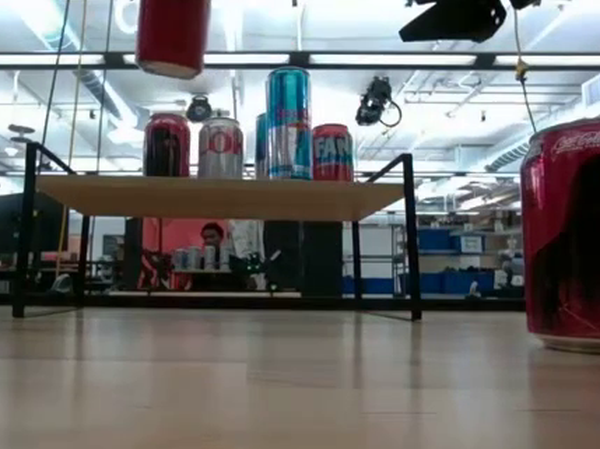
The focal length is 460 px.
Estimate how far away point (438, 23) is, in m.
0.41
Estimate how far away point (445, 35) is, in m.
0.41
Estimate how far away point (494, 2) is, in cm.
42.0
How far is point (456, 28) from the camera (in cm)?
41.1
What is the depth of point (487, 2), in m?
0.41
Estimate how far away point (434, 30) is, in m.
0.41
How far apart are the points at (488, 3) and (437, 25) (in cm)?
4.9
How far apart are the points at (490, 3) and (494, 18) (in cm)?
3.0
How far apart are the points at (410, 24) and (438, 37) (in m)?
0.03
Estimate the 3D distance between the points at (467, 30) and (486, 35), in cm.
3.0
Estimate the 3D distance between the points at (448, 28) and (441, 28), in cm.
0.6
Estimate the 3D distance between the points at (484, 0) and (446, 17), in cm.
3.6
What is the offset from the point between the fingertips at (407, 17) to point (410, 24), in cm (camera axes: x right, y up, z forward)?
1.4, 0.9, 3.2
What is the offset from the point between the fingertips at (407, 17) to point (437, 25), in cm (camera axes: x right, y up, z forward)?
3.7, 0.7, 3.0
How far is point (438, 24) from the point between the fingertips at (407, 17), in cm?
5.0
